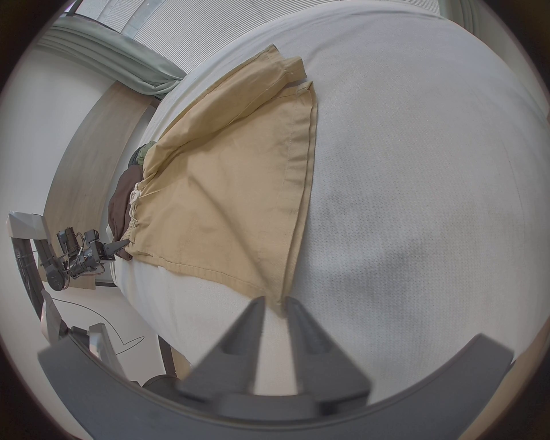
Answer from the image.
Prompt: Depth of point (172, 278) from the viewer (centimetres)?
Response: 19.7cm.

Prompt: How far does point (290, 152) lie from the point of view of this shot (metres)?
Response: 0.140m.

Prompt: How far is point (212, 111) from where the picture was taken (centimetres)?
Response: 17.5cm.

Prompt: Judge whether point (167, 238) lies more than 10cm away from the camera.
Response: Yes.

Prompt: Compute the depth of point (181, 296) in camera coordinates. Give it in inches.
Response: 7.1in.

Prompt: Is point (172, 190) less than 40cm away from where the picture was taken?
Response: Yes.

